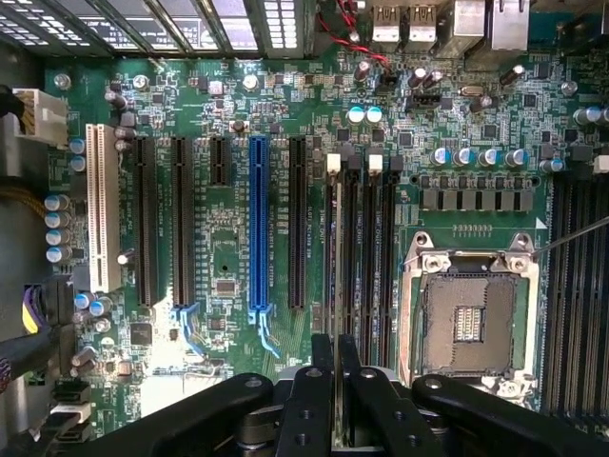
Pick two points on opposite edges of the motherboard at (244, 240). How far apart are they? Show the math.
Actual span ≈ 26.8 cm
Endpoints: (50, 249), (549, 227)
Span in the image = √((549 - 50)² + (249 - 227)²) = 499 px
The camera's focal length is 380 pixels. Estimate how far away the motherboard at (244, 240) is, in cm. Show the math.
Distance from the camera = focal length × actual span / span in the image = 380 × 26.8 / 499 = 20.4 cm
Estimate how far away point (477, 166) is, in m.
0.202
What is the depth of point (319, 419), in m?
0.083
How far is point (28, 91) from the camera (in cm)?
17.4
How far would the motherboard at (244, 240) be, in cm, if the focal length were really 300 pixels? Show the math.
Distance from the camera = focal length × actual span / span in the image = 300 × 26.8 / 499 = 16.1 cm
